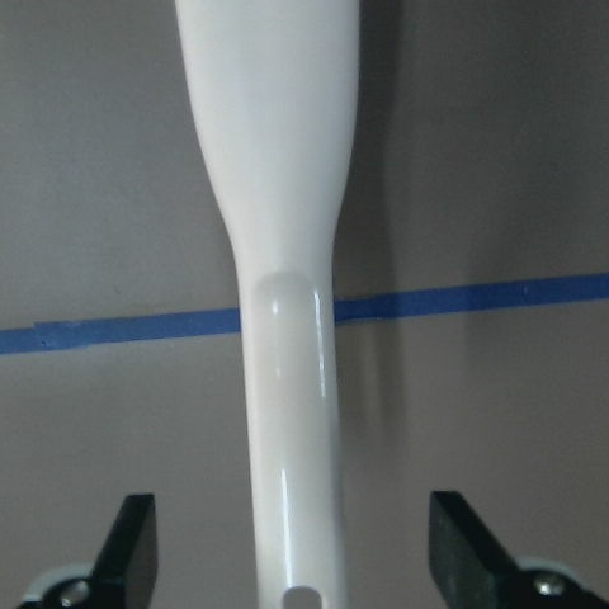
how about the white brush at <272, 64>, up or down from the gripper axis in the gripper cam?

up

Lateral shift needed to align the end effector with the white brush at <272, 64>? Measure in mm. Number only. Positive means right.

-7

